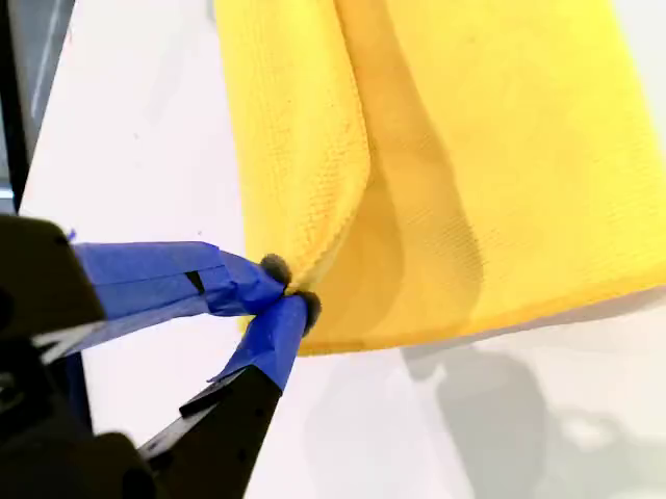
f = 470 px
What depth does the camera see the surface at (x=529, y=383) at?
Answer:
I'd estimate 16.9 centimetres.
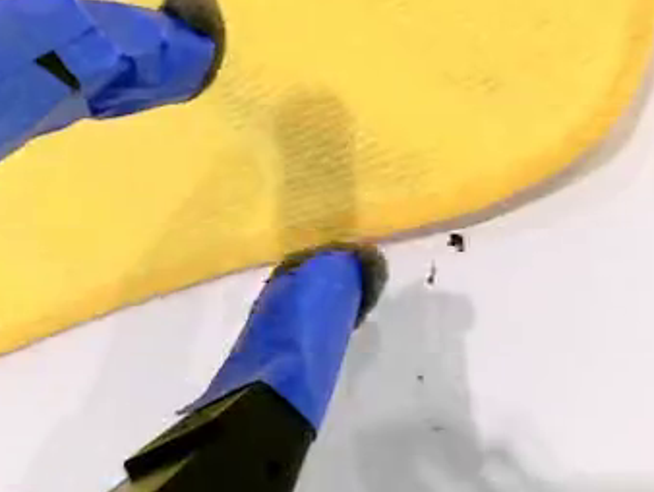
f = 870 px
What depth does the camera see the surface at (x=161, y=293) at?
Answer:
I'd estimate 20.2 centimetres.
